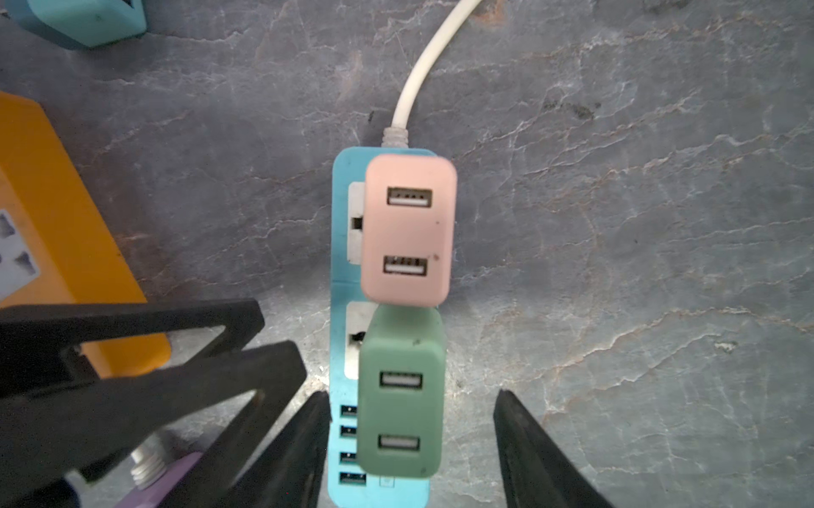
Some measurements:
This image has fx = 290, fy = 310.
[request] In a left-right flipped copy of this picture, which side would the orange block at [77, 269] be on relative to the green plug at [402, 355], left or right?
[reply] right
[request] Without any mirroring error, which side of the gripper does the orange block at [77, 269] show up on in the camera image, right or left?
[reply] left
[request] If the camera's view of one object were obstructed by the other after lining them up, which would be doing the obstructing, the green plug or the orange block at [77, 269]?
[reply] the green plug
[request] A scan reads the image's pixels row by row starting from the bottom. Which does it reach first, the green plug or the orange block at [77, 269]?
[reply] the green plug
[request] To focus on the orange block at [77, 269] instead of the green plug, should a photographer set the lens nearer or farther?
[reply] farther
